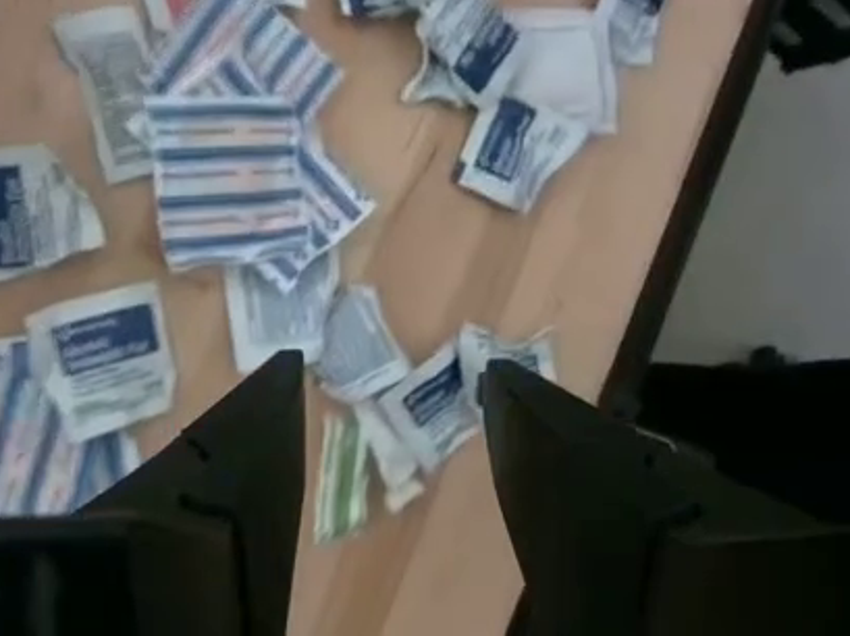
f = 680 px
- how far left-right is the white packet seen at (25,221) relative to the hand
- left 125 millimetres
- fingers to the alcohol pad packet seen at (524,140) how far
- 224 millimetres
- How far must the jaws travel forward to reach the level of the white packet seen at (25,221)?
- 136 millimetres
